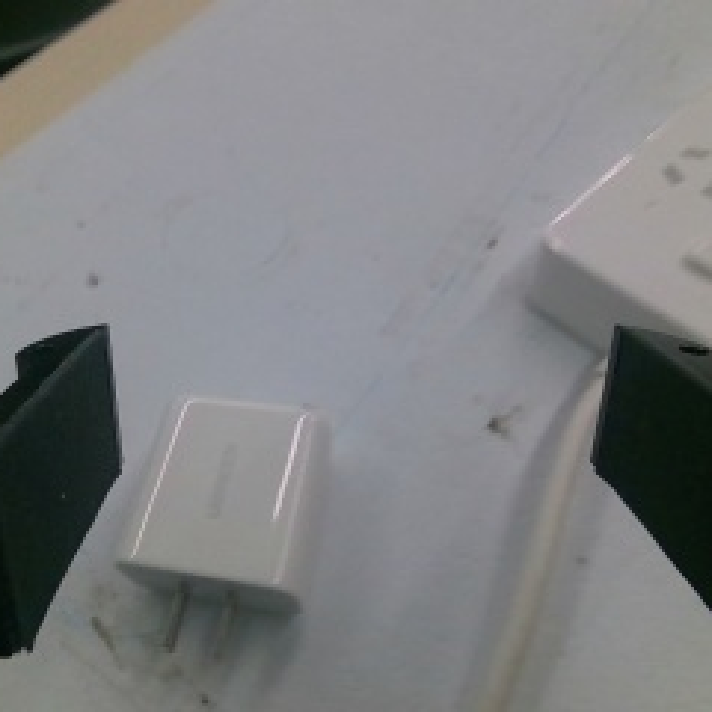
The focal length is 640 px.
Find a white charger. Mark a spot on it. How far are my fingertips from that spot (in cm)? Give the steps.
Where the fingertips would meet: at (358, 392), depth: about 11.2 cm
White charger: at (218, 532), depth: about 15.6 cm
Forward = object depth - fingertip depth = 15.6 - 11.2 = 4.4 cm
Right of the fingertips: about -3.0 cm
Down from the fingertips: about 3.7 cm
Distance = sqrt(forward^2 + right^2 + down^2) = sqrt(4.4^2 + (-3.0)^2 + 3.7^2) = 6.5 cm
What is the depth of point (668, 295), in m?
0.18
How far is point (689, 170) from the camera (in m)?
0.21
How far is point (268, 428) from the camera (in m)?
0.17
